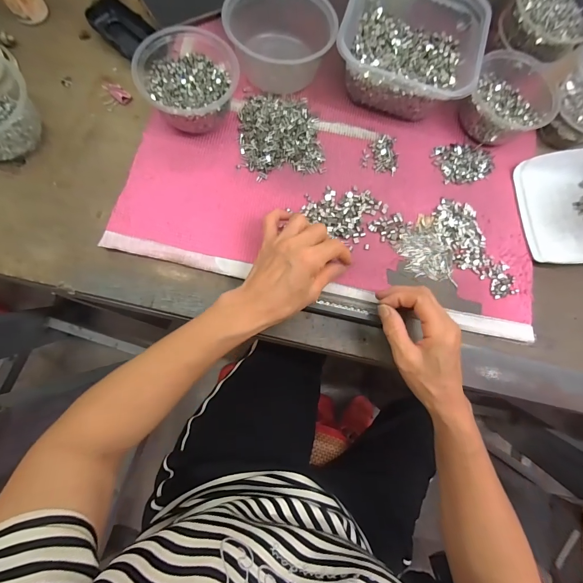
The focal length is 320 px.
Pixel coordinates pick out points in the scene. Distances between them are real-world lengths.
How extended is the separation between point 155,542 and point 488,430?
1122 mm

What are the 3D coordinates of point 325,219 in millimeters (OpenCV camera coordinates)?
(42, -89, 394)

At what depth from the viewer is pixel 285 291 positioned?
0.301 m

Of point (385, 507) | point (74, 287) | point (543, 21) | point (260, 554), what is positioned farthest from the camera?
point (385, 507)

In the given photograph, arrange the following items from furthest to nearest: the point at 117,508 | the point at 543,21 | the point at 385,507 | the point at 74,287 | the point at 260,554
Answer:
1. the point at 117,508
2. the point at 385,507
3. the point at 543,21
4. the point at 74,287
5. the point at 260,554

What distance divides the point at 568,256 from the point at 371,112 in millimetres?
320

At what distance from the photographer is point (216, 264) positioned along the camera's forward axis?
374 millimetres

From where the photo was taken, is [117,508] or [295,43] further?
[117,508]

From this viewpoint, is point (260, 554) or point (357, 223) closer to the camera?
point (260, 554)

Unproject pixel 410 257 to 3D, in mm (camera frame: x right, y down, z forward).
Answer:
(149, -42, 396)

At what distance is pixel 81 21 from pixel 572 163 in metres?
0.707

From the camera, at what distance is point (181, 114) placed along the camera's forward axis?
1.182 feet

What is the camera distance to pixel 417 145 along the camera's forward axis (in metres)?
0.432

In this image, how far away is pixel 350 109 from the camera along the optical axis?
43.9 cm

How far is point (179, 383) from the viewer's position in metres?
0.304

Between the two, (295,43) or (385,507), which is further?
(385,507)

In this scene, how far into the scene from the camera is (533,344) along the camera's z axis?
0.396m

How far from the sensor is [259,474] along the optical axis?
1.364 feet

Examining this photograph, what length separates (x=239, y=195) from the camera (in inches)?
15.68

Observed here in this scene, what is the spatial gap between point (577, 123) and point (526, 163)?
81 mm

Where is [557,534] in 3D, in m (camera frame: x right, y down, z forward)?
(0.370, 0.337, 0.439)

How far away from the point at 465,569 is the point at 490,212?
405 millimetres

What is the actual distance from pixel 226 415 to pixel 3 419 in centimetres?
29.3
